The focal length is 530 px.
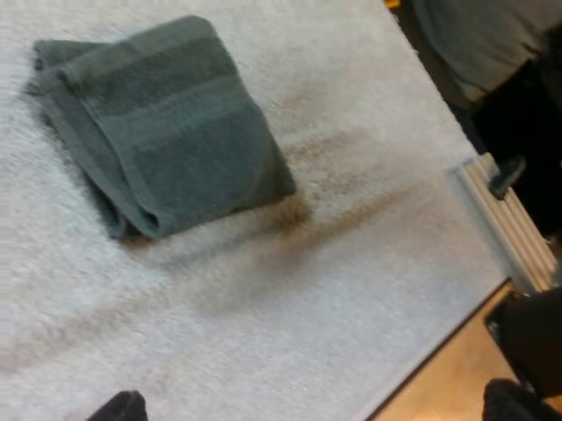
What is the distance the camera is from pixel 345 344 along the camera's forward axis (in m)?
0.355

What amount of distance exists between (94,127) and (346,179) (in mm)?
190

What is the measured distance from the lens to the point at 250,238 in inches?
13.40

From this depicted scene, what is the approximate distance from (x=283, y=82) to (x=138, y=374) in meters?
0.229

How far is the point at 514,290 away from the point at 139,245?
1.093 ft

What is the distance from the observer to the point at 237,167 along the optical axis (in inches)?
11.51

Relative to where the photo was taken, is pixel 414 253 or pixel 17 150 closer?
pixel 17 150

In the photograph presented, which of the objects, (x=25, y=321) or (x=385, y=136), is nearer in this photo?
(x=25, y=321)

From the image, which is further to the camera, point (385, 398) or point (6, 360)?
point (385, 398)

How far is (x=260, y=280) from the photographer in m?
0.335

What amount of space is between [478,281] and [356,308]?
137 mm

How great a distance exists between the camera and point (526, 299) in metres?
0.431

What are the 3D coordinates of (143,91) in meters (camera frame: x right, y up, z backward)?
(-0.078, 0.067, -0.280)

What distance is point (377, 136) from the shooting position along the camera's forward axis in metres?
0.434

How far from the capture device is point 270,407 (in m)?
0.313

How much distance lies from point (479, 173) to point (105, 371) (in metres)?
0.352

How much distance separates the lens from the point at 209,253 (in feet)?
1.053

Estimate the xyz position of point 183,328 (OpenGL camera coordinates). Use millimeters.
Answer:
(-61, -60, -298)

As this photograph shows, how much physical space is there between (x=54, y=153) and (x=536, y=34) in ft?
2.162

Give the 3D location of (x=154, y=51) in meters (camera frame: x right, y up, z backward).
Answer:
(-0.074, 0.090, -0.287)

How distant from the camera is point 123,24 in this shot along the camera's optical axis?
1.155ft
